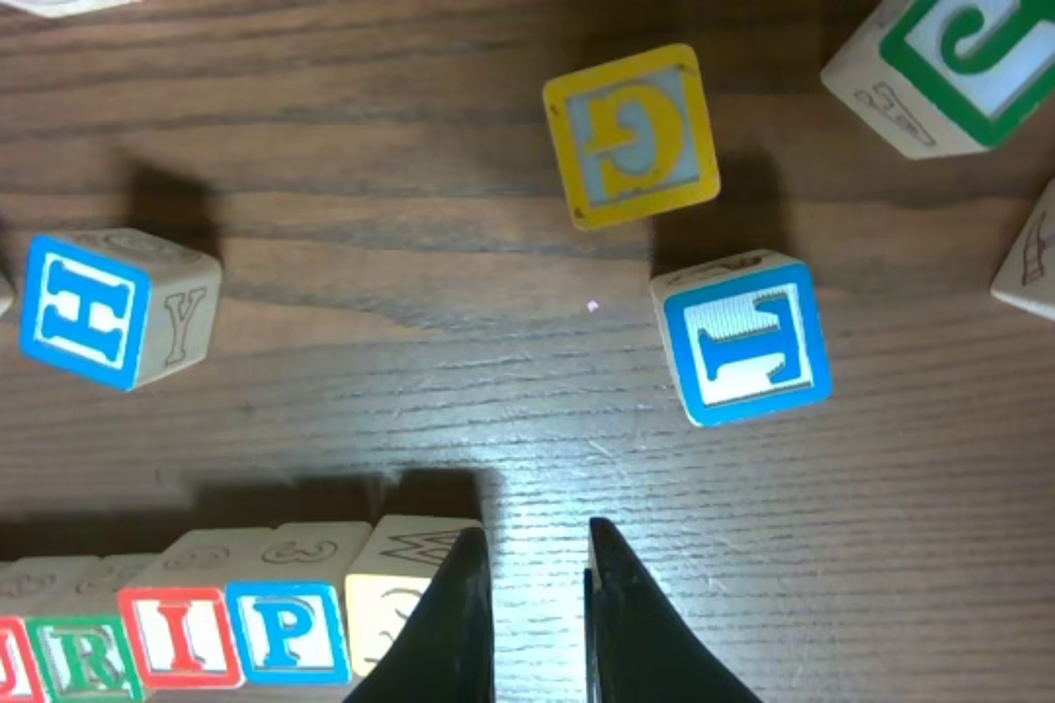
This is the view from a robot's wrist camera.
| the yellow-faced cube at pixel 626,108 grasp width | 3 cm |
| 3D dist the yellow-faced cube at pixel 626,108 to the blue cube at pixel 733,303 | 4 cm |
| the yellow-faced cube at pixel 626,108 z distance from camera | 12 cm |
